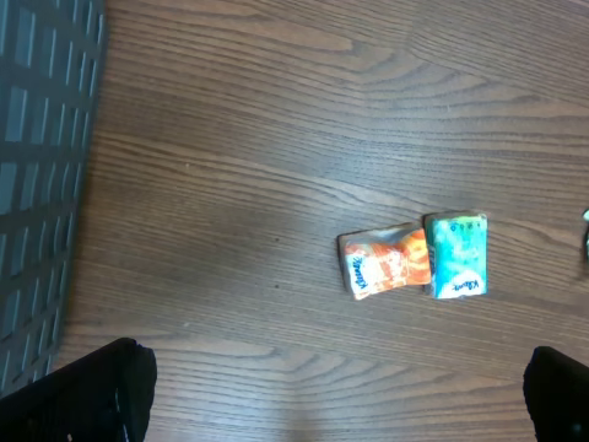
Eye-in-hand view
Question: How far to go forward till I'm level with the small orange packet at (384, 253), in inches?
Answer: 8.8 inches

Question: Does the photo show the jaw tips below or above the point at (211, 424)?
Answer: above

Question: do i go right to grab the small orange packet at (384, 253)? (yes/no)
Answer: yes

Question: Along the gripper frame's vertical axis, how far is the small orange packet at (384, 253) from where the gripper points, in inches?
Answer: down 4.0 inches

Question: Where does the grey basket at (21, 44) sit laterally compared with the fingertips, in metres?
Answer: left 0.147 metres

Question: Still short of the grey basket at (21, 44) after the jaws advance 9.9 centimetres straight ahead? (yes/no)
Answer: yes

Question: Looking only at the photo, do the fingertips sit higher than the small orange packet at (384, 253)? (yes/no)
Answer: no

